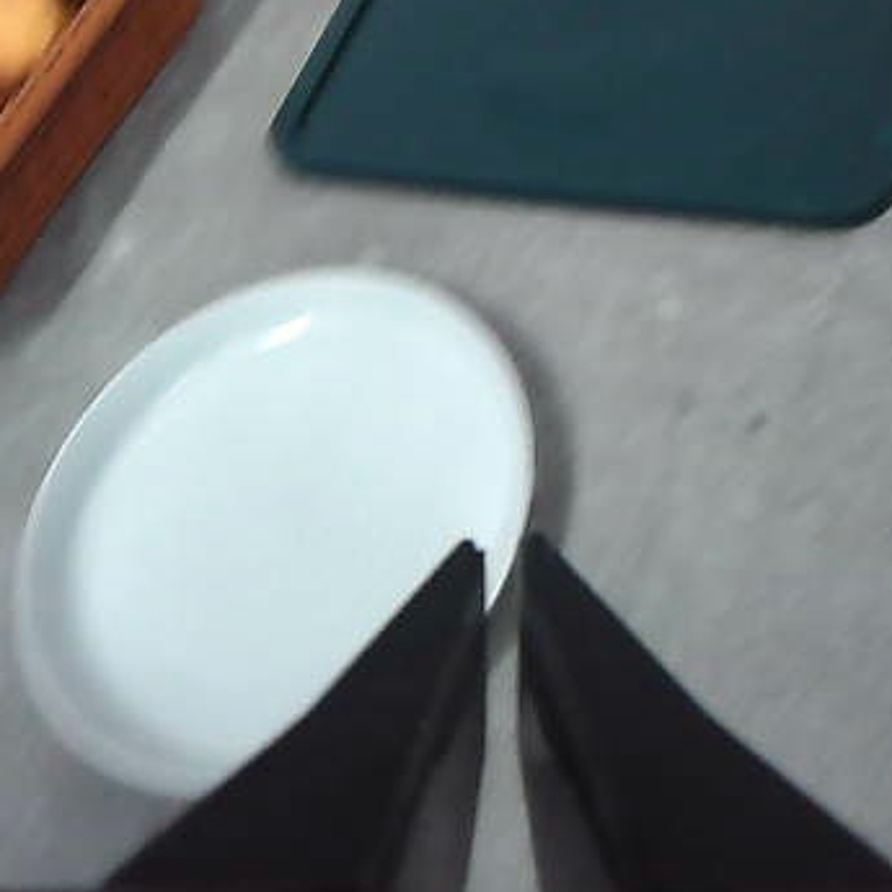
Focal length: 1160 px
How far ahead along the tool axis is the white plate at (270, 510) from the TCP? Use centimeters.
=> 24.4 centimeters
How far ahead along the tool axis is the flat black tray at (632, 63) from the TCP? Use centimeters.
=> 36.5 centimeters
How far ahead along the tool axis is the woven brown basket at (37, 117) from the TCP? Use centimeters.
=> 37.7 centimeters
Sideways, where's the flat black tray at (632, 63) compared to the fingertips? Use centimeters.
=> 5.4 centimeters to the right
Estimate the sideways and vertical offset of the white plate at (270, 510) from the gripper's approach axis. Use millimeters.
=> 78 millimeters to the left; 142 millimeters down
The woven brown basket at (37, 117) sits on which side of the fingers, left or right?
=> left
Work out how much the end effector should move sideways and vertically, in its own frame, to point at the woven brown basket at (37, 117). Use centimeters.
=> 19.1 centimeters to the left; 3.5 centimeters down
